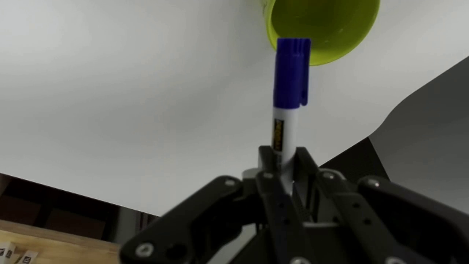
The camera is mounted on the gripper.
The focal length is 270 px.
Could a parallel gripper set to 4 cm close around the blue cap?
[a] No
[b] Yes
b

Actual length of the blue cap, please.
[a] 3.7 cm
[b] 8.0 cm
a

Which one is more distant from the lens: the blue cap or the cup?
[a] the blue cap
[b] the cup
b

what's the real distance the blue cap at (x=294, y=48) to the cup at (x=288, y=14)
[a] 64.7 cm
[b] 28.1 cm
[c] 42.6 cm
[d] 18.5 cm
d

